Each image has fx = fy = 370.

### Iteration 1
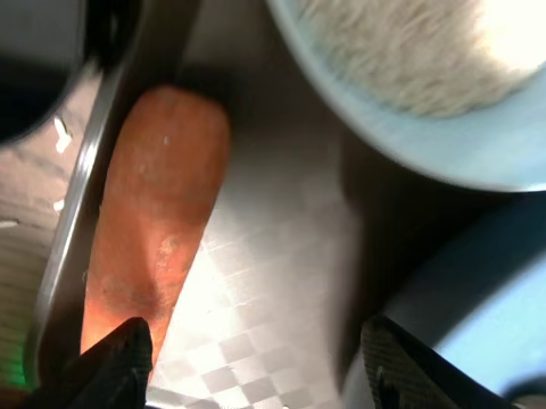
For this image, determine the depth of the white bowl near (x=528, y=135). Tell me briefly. 3.7 in, roughly.

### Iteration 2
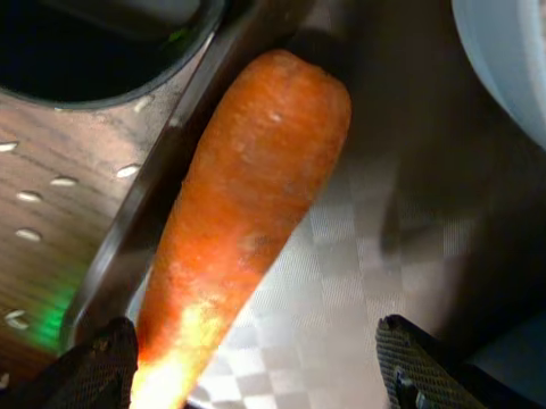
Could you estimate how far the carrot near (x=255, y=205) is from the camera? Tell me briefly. Roughly 3.0 in.
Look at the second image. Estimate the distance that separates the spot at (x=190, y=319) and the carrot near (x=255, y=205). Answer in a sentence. My estimate is 1.4 in.

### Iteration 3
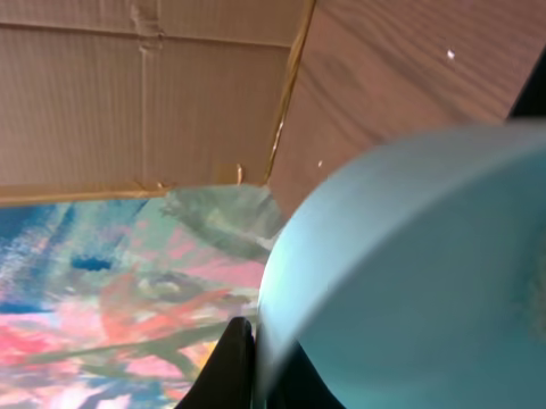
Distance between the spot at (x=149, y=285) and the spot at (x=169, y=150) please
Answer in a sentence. The distance is about 12.4 in.
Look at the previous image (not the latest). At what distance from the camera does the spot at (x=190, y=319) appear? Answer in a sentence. The spot at (x=190, y=319) sits about 3.5 in away.
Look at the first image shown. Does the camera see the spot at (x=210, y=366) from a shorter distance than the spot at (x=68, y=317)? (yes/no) no

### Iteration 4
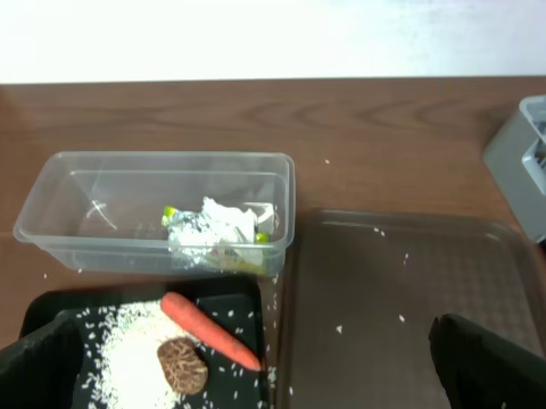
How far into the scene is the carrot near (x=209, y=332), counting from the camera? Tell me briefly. Approximately 16.1 in.
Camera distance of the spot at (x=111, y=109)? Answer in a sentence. I'd estimate 26.2 in.

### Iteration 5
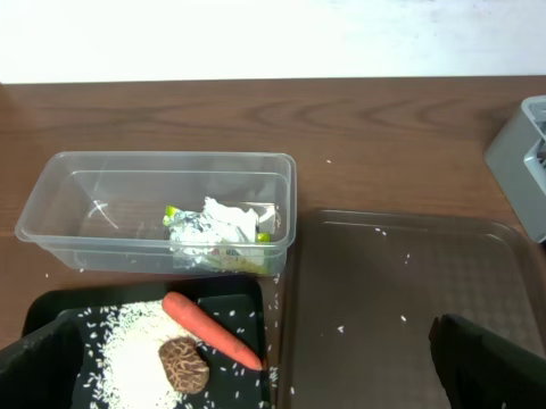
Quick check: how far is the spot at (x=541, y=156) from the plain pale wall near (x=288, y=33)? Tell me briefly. About 16.5 in apart.
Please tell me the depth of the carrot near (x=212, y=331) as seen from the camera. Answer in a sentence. The carrot near (x=212, y=331) sits about 16.2 in away.
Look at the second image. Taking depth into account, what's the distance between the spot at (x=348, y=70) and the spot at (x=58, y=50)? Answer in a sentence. They're about 2.8 in apart.
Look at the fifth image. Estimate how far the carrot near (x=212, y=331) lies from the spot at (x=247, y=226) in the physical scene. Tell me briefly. 5.4 in or so.

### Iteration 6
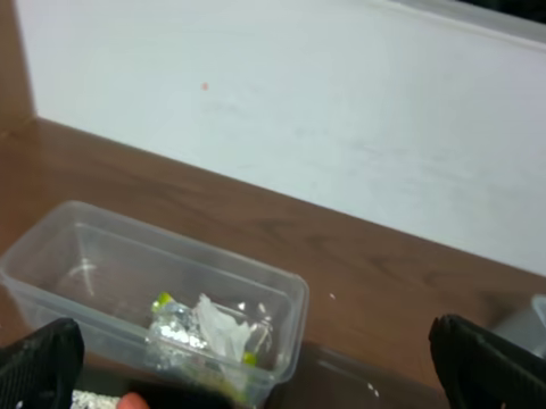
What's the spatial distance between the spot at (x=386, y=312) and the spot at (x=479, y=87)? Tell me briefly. Close to 14.1 in.
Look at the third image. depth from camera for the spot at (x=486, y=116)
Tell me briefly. Somewhere near 9.2 in.
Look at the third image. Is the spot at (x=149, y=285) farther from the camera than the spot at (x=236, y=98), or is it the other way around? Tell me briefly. The spot at (x=149, y=285).
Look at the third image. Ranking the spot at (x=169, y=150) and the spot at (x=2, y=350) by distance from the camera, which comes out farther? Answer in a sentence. The spot at (x=2, y=350), it's more distant.
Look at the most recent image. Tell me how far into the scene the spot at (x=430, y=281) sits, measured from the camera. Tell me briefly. About 24.8 in from the camera.
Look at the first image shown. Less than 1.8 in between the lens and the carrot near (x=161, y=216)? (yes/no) no
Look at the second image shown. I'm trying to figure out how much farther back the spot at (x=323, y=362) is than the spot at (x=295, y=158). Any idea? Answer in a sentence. The spot at (x=323, y=362) sits 2.3 in further back.
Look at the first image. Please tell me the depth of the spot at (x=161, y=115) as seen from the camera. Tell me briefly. Estimated at 3.5 in.
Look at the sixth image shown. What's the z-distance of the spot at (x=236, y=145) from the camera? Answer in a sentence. The depth is 26.9 in.
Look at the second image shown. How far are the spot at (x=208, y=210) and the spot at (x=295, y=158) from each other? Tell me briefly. Somewhere around 0.8 in.
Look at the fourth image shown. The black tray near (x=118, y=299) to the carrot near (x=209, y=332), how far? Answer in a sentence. The distance is about 5.0 in.
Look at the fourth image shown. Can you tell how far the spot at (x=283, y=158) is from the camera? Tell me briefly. Roughly 17.8 in from the viewpoint.
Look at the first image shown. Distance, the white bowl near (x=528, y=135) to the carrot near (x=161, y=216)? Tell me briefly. Estimated: 3.7 in.
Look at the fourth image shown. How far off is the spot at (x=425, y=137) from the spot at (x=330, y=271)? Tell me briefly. Close to 11.5 in.
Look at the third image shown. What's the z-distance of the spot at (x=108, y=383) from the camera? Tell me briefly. About 35.3 in.
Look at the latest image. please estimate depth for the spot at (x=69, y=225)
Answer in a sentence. It's roughly 17.7 in from the lens.
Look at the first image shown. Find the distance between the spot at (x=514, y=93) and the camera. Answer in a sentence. I'd estimate 4.2 in.
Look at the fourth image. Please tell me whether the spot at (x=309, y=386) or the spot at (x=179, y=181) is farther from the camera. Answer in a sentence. The spot at (x=179, y=181) is more distant.
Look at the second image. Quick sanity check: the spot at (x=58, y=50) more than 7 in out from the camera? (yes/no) no
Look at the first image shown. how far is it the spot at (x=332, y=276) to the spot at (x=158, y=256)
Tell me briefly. Around 2.6 in.
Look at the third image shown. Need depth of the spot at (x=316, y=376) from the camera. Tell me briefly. Somewhere near 2.5 in.
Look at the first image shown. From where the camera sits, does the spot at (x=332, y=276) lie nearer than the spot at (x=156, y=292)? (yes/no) no
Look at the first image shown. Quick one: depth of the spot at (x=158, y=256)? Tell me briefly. 3.7 in from the camera.
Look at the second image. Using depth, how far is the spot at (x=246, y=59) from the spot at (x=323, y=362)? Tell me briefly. Just about 4.1 in.
